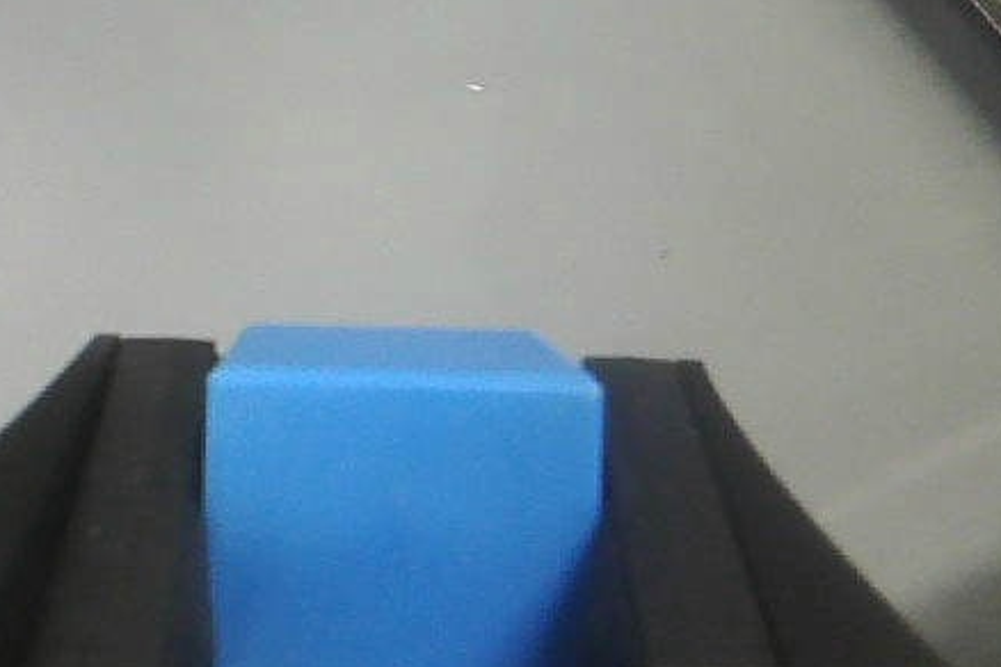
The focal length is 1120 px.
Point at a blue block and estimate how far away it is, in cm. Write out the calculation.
Position in the image: (403, 535)
Edge pixels: (208, 552), (588, 560)
Size in pixels = √((588 − 208)² + (560 − 552)²) = 380 px
True size ≈ 3.9 cm
Depth = focal length × true size / size in pixels = 1120 × 3.9 / 380 = 11.5 cm
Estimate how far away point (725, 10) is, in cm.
150.4
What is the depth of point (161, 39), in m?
1.347
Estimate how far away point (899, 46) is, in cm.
150.7
